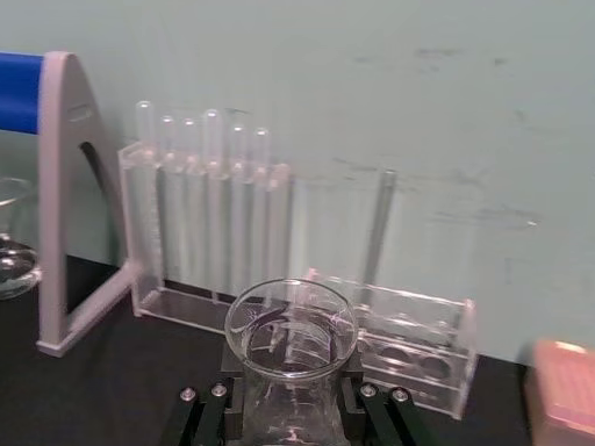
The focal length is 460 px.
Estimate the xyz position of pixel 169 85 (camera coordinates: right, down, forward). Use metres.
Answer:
(-0.129, -0.139, 0.449)

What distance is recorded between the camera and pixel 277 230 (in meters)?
0.475

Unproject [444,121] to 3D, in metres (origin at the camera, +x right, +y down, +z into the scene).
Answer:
(0.123, -0.086, 0.389)

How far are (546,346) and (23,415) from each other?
17.58 inches

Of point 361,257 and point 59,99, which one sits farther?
point 361,257

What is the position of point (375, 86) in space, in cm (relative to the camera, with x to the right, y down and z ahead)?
(6.7, -11.7, 39.2)

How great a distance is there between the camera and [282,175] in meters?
0.404

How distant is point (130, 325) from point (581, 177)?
438 mm

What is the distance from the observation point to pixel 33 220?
50.7 centimetres

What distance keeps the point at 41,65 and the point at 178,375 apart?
11.79 inches

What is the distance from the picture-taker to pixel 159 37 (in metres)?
0.430

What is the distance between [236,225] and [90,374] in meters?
0.200

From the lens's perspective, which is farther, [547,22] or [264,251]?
[264,251]

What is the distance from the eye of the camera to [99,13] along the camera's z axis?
436 millimetres

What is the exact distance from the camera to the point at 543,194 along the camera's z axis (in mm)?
392

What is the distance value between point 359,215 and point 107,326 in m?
0.284

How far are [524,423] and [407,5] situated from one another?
36.0 cm

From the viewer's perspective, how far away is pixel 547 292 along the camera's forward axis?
42.7 centimetres

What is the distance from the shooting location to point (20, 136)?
533mm

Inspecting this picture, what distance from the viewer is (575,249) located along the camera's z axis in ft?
1.323
